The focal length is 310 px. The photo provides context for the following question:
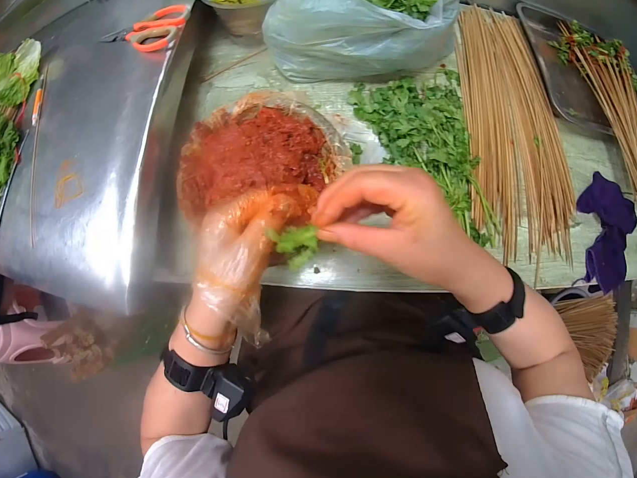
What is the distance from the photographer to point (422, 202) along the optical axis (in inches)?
7.64

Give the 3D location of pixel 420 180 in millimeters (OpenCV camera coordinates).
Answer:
(69, -39, 195)

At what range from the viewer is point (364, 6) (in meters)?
0.275

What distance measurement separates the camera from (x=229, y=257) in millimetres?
229

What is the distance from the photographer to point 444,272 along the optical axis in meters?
0.210

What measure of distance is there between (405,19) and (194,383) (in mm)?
452

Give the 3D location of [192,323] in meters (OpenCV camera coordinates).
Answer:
(-0.107, 0.074, 0.240)

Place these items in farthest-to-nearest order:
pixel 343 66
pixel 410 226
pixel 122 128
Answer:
pixel 343 66
pixel 122 128
pixel 410 226

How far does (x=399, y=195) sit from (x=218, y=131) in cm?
26.7

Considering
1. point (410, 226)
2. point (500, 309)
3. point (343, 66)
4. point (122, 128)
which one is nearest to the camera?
point (410, 226)

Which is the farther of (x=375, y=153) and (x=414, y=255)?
(x=375, y=153)

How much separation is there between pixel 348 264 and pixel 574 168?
0.431 meters

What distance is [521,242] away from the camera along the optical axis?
0.379 m

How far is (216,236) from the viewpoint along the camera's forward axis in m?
0.233

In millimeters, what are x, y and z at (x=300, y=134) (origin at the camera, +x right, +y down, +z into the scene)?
(-23, -129, 363)

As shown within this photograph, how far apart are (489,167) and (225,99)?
41.3cm

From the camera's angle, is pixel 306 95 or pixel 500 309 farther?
pixel 306 95

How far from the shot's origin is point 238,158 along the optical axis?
35.2cm

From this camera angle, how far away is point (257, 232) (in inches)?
9.28

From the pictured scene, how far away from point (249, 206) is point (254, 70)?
31.7 cm

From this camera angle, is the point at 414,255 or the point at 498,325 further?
the point at 498,325

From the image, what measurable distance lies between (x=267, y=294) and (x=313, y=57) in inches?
15.51

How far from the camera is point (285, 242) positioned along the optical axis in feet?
0.783
